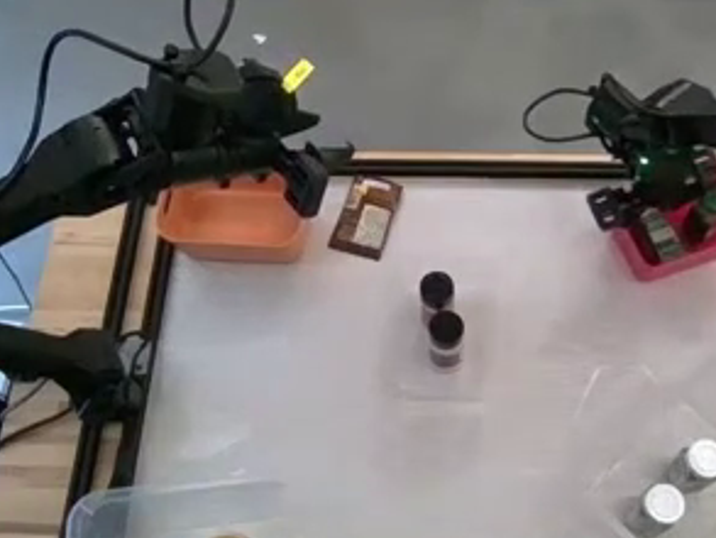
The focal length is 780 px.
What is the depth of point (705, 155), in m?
1.040
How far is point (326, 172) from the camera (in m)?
0.733
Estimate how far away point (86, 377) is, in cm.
89.6
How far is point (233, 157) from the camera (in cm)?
73.1
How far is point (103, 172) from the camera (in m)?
0.644
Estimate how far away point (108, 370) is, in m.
0.906
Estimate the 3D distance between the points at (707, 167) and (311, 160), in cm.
56.0
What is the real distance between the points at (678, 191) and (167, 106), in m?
0.656
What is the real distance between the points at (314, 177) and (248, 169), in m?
0.074
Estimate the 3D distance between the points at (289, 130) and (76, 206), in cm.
25.2
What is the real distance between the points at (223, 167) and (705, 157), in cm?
63.8
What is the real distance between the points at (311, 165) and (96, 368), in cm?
38.0
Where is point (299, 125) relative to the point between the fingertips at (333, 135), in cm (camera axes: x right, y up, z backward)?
-3.7, 1.1, 0.0
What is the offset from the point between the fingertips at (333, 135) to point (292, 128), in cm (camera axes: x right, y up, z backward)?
-4.4, 0.7, 0.2
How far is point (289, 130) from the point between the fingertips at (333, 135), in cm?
4.8
